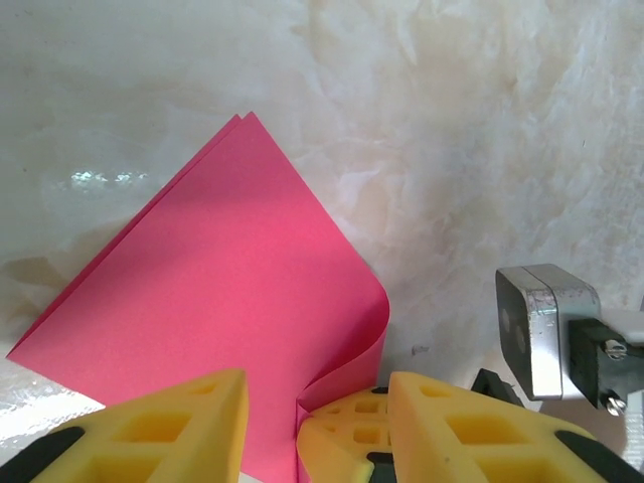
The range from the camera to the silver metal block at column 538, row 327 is 12 cm.
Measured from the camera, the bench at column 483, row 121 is 21 cm away.
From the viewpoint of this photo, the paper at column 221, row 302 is 14 cm away.
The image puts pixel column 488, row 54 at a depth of 20 cm.
